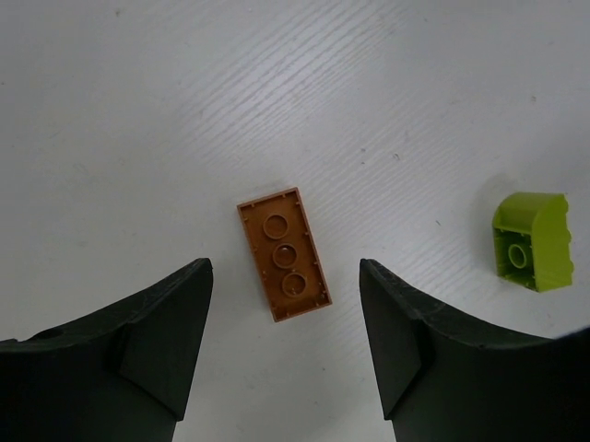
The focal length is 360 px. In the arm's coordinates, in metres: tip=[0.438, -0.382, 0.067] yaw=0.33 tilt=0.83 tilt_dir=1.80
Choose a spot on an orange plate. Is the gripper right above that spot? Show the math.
Orange plate: pixel (273, 220)
Going straight down, the gripper lands at: (278, 253)
Gap right in the picture ≈ -0.003 m
Gap up in the picture ≈ 0.017 m
Picture right, in the arm's axes = (cos(yaw), sin(yaw)) = (cos(0.33), sin(0.33)) = (0.946, 0.324)
Picture up, in the arm's axes = (-sin(yaw), cos(yaw)) = (-0.324, 0.946)
Move = gap right × picture right + gap up × picture up = -0.003 × (0.946, 0.324) + 0.017 × (-0.324, 0.946) = (-0.008, 0.015) m
Target = tip + move = (0.438, -0.382) + (-0.008, 0.015) = (0.430, -0.367) m
Distance to move = √((-0.008)² + 0.015²) = 0.017 m
Lined up (within 0.02 m)? 0.017 < 0.02, so yes
